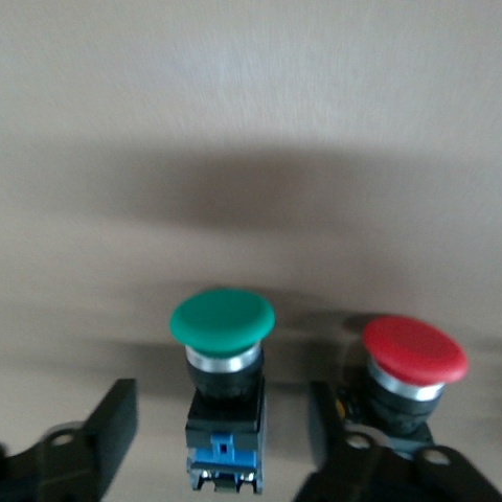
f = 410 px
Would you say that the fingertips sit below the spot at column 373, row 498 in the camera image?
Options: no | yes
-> no
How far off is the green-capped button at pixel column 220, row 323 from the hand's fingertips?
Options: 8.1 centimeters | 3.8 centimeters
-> 3.8 centimeters
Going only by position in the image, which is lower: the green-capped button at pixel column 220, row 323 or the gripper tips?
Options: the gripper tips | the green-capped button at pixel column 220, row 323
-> the gripper tips
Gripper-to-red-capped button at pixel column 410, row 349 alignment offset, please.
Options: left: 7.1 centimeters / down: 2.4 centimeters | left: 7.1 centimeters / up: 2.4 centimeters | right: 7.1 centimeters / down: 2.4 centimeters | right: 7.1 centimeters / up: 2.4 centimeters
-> right: 7.1 centimeters / up: 2.4 centimeters
